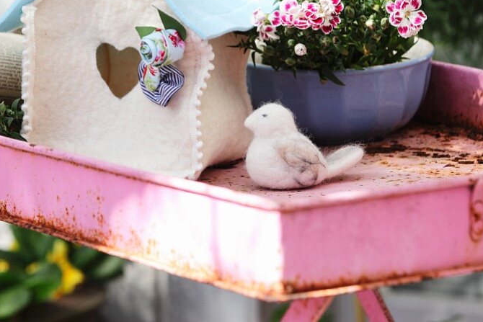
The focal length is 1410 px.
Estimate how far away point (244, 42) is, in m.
1.022
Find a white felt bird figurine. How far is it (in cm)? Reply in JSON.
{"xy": [290, 153], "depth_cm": 92.9}
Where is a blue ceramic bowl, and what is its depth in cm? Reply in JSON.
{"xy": [347, 102], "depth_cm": 104.7}
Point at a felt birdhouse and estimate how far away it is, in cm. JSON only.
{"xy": [136, 53], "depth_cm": 106.6}
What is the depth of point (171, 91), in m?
0.983
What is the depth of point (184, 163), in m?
0.979
